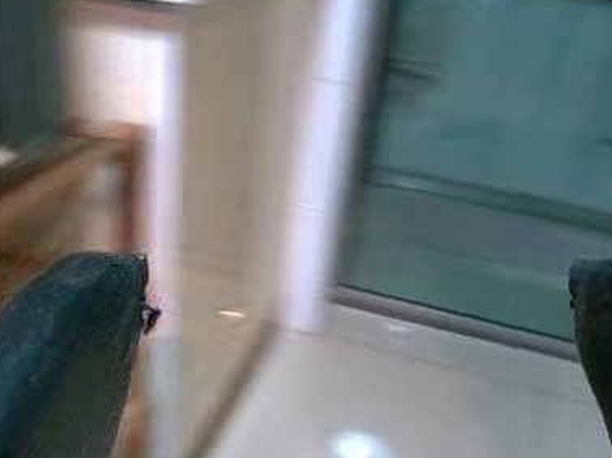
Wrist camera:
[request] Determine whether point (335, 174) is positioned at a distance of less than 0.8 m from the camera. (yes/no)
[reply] no
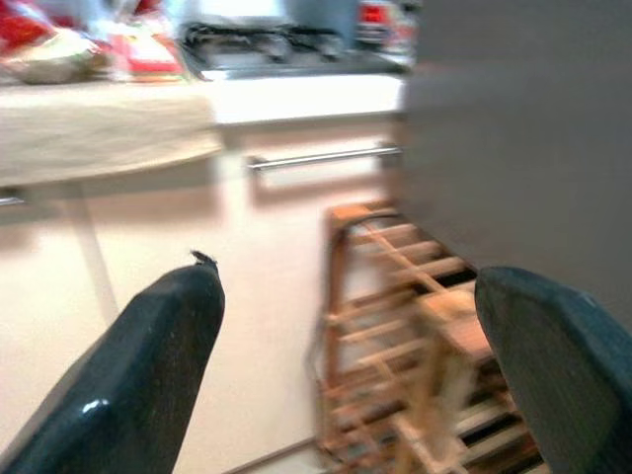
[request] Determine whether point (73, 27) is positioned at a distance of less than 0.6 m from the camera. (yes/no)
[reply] yes
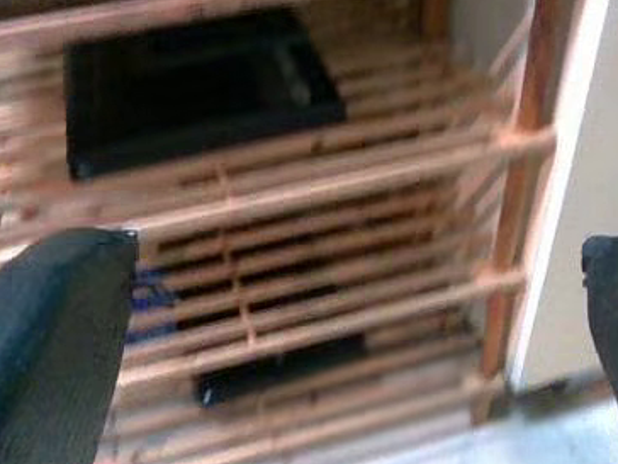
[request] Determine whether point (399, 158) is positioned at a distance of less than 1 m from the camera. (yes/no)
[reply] yes
